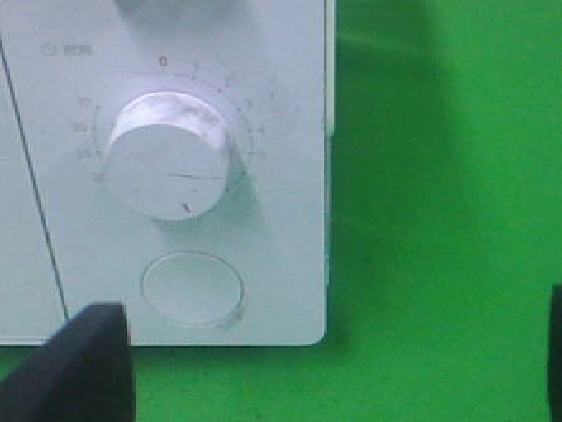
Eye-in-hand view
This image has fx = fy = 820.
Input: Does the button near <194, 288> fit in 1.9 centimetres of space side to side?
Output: no
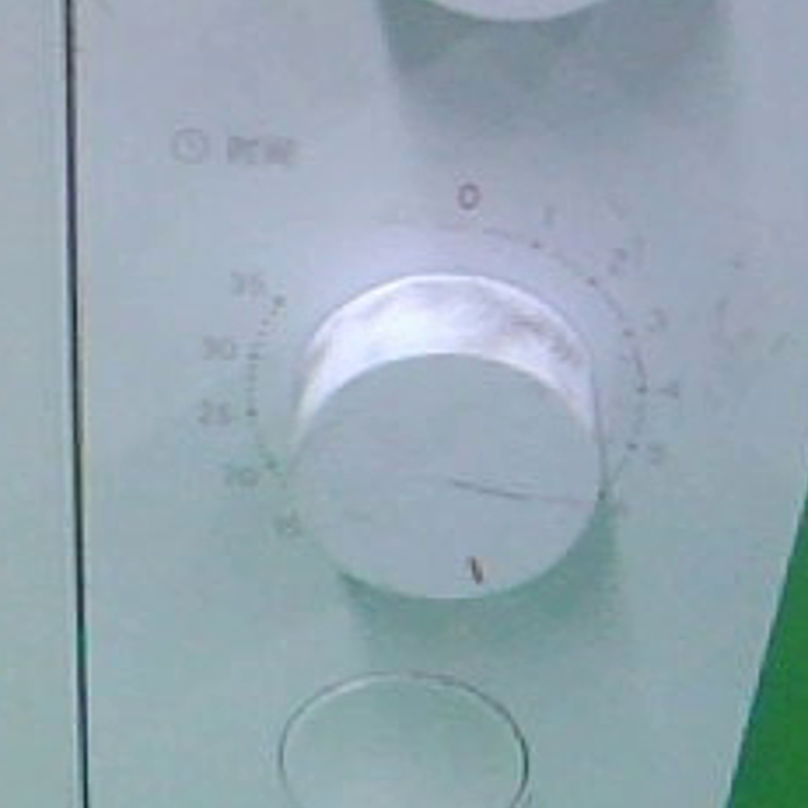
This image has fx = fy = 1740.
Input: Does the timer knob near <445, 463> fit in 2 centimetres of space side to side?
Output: no
